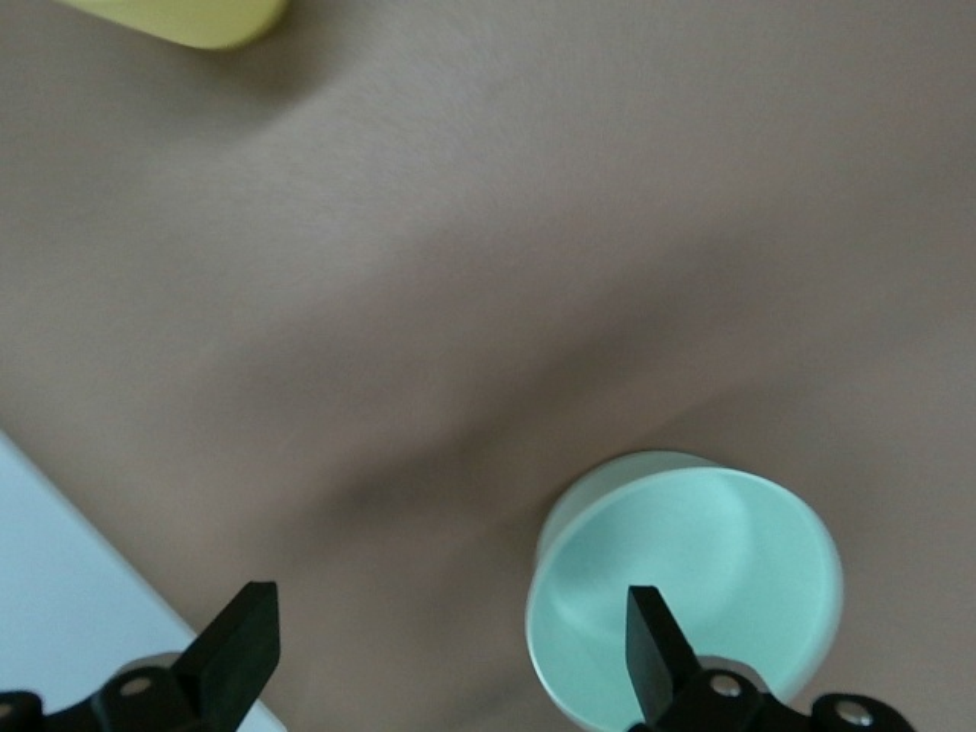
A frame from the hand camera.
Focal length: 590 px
> Does the TCP fall short of the bowl seen at (717, 578) after 4.4 centimeters along its heading?
Yes.
> Estimate the left/right move needed to align the gripper with the bowl seen at (717, 578). In centimeters, please. Number only. Count right as positive.
+11.4
